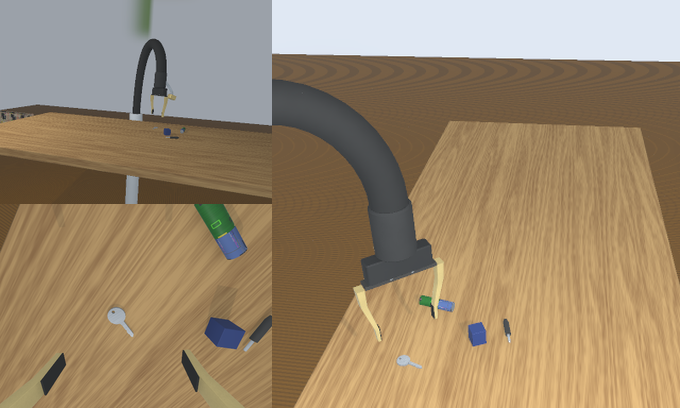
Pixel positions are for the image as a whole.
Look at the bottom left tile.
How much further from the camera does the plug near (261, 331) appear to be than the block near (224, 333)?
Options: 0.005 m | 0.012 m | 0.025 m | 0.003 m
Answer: 0.025 m
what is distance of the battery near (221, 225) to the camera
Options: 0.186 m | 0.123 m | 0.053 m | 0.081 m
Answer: 0.123 m
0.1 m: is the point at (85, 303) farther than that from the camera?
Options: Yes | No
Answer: Yes
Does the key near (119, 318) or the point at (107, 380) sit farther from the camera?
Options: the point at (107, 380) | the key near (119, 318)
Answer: the point at (107, 380)
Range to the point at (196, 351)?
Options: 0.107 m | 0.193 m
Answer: 0.193 m
